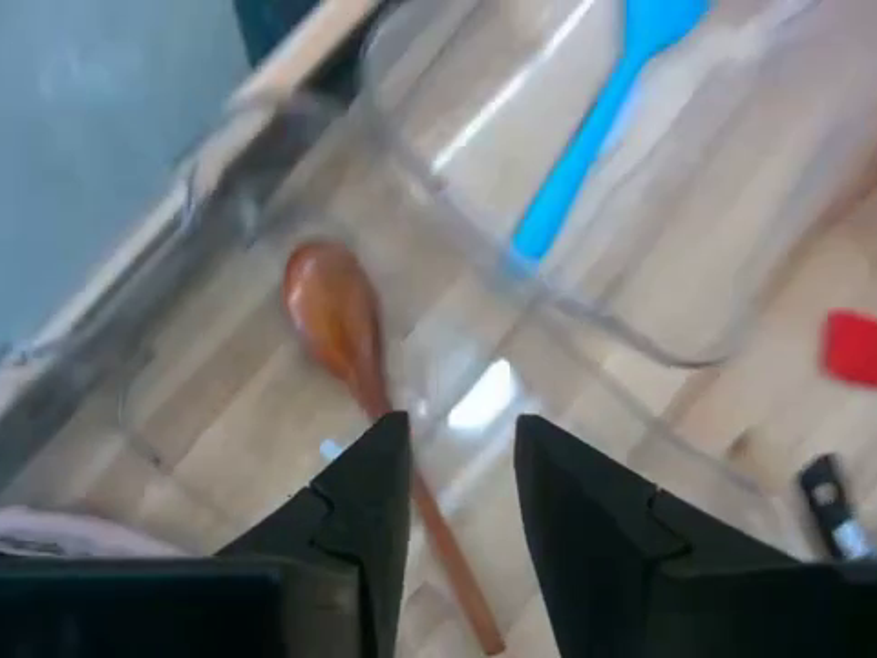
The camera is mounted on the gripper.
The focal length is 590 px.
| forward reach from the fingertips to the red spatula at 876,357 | 216 millimeters |
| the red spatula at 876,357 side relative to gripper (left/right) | Right |
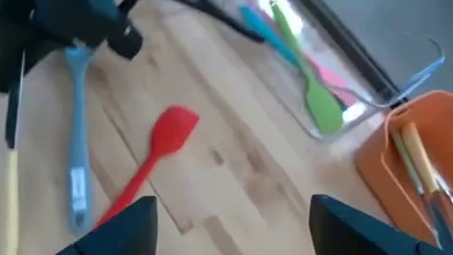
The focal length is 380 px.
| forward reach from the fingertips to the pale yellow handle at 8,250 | 182 millimeters |
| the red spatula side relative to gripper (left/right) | Left |
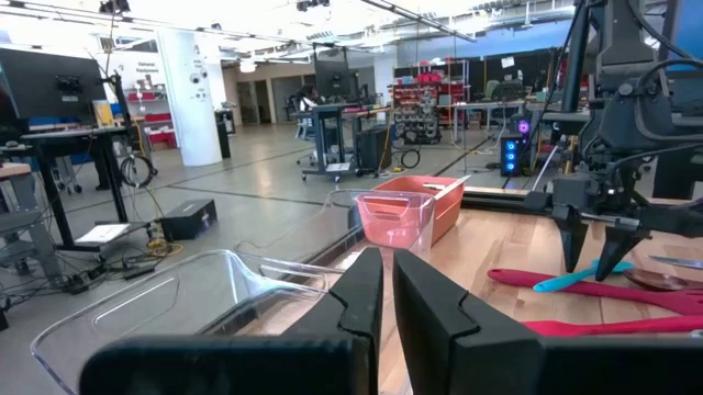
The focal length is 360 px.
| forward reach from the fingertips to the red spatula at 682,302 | 169 millimeters |
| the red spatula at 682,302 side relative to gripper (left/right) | Right |
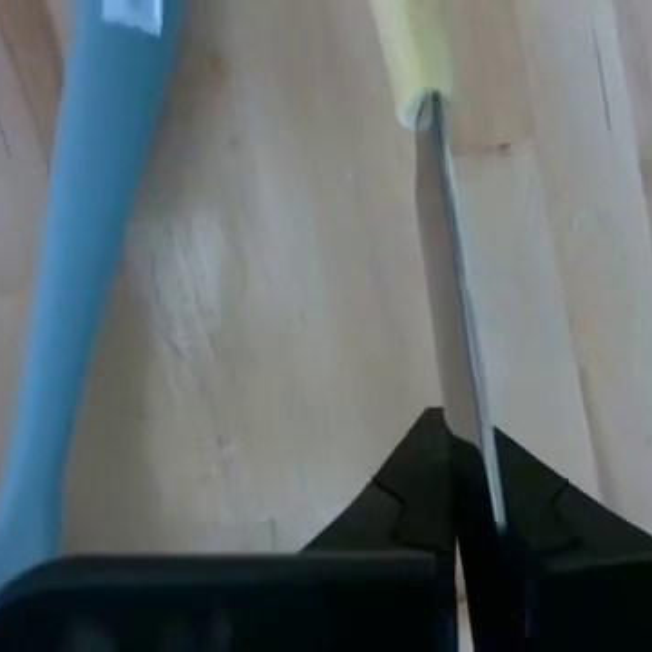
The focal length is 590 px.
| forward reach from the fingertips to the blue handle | 43 millimeters |
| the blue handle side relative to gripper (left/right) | Left |
